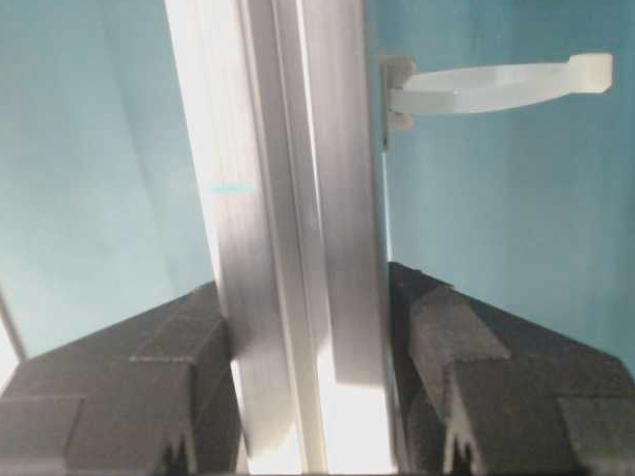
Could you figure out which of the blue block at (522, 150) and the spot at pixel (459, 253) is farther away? I don't see a blue block.
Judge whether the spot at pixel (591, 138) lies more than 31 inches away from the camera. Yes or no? no
